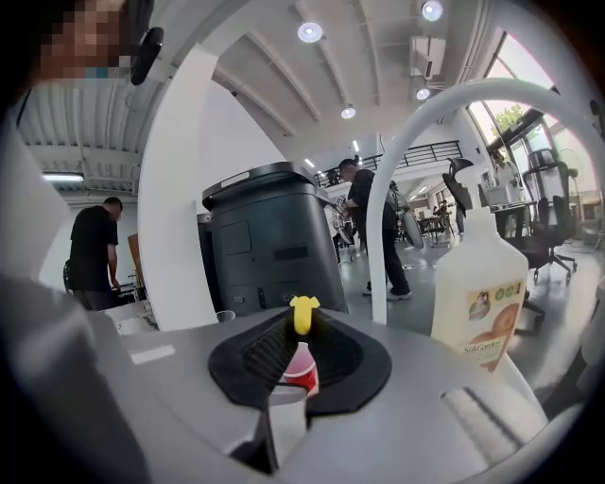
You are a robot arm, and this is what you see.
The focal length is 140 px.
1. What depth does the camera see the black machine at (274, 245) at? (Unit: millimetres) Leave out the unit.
506
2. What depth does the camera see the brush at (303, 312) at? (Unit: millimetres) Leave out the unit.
88
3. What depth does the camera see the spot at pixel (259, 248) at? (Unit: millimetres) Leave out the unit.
514
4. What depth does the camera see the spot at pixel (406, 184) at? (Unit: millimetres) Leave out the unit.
4553
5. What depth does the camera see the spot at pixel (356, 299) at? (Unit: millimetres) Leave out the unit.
1663
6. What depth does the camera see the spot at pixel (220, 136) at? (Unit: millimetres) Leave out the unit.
1582
